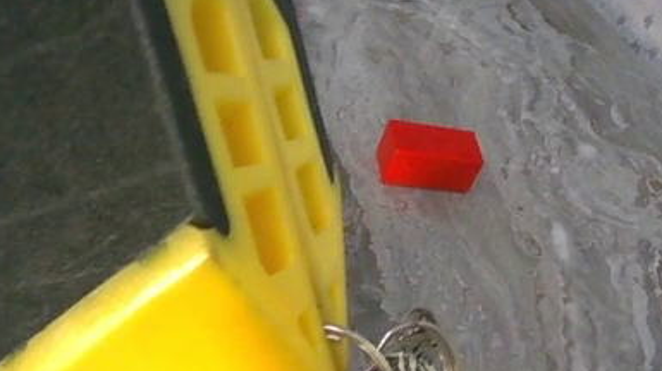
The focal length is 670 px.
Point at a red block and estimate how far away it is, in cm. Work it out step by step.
Location: (432, 155)
Edges: (377, 151), (483, 161)
Size in the image = sqrt((483 - 377)^2 + (161 - 151)^2) = 106 px
Actual size: about 6.7 cm
Distance = focal length * actual size / size in the image = 670 * 6.7 / 106 = 42.3 cm
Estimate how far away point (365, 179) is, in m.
0.42
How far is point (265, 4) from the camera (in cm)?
9.6
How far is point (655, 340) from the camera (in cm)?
41.5
